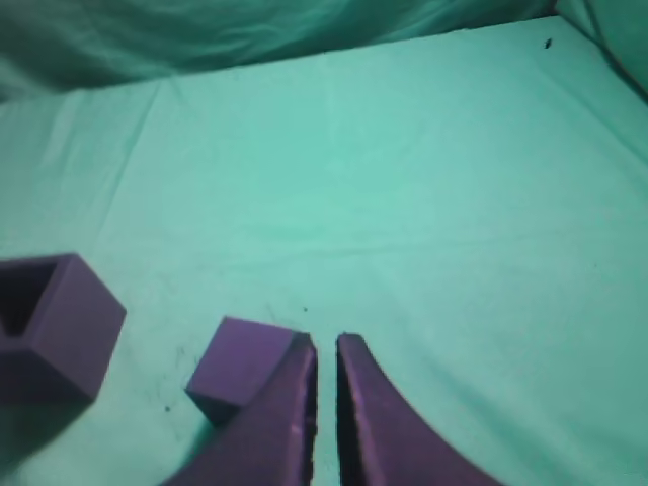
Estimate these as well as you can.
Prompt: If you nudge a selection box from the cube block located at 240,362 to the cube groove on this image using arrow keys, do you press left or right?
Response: left

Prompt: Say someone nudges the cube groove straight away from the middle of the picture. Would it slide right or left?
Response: left

